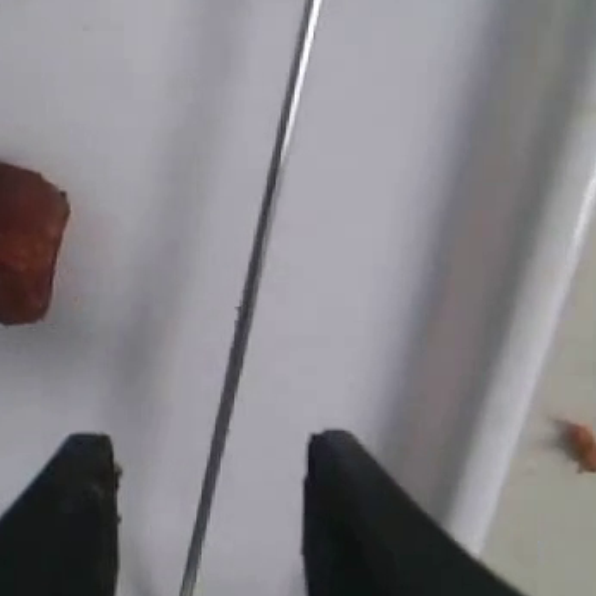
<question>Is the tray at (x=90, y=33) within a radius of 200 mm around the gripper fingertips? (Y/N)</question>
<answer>Y</answer>
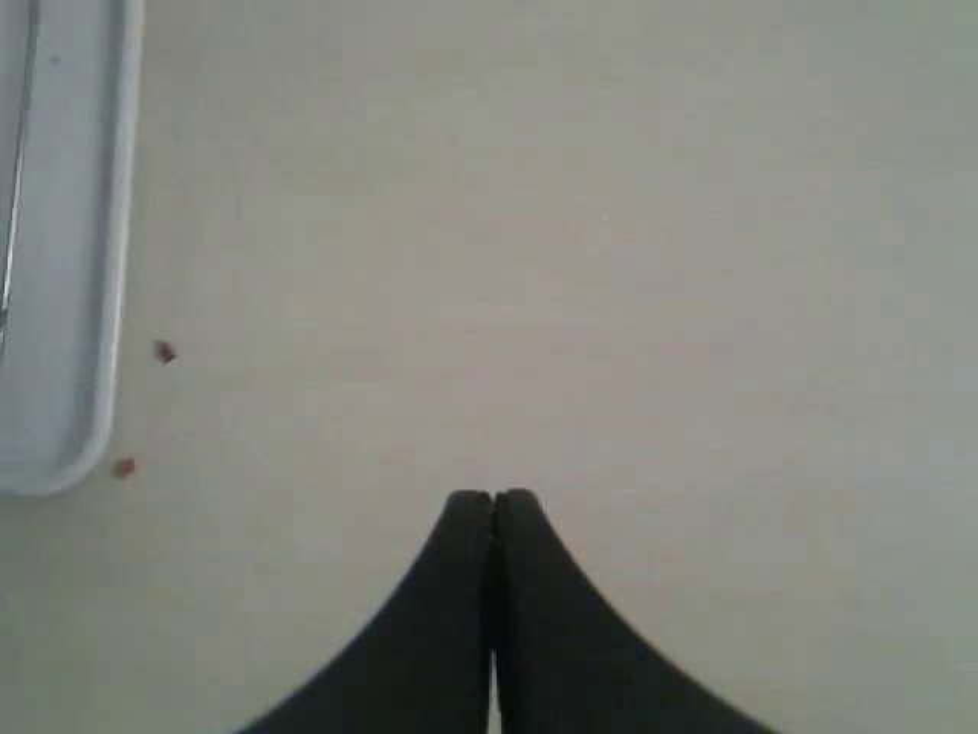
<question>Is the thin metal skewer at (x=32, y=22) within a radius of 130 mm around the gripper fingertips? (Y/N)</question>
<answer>N</answer>
